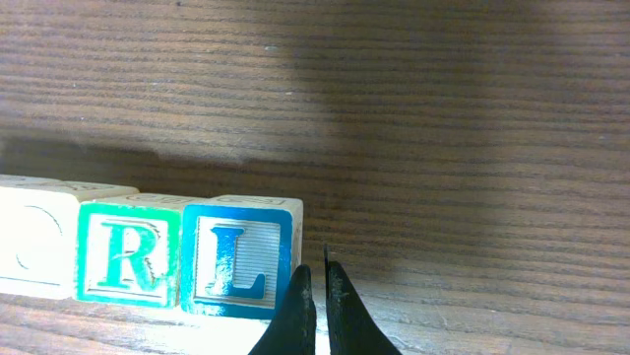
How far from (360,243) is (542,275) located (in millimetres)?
63

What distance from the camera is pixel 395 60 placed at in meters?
0.109

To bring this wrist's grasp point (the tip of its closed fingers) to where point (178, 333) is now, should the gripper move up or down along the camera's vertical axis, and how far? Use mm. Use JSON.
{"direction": "down", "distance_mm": 23}

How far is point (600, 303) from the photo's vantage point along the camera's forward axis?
107 millimetres

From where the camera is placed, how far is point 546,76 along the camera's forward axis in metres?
0.106

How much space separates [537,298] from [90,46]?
0.181 m

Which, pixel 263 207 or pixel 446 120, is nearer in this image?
pixel 263 207

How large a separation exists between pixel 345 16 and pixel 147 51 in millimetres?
71

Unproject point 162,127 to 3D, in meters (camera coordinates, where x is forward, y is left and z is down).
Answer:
(0.114, 0.053, -0.017)

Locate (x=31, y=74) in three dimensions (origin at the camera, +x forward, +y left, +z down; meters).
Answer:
(0.116, 0.103, -0.037)

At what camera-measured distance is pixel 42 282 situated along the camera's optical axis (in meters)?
0.086

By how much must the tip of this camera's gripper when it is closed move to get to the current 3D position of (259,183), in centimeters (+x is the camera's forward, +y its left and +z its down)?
(1.7, 1.8, -3.2)

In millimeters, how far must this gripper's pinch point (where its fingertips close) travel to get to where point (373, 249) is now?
28

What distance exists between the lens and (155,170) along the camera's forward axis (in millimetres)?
114

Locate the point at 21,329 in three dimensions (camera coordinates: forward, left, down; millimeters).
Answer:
(119, 109, 57)

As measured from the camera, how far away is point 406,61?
0.356ft

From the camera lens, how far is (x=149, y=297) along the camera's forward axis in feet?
0.280

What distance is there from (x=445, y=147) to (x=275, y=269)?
7.0 cm

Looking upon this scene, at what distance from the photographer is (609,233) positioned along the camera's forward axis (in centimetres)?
10.6

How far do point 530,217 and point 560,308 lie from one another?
0.032 meters

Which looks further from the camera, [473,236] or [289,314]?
[473,236]

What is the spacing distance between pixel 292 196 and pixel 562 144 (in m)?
0.093

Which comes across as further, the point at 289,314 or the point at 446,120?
the point at 446,120

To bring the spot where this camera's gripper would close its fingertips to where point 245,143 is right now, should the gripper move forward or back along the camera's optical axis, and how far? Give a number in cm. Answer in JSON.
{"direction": "forward", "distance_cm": 1.7}

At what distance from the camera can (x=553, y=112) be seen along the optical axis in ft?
0.349
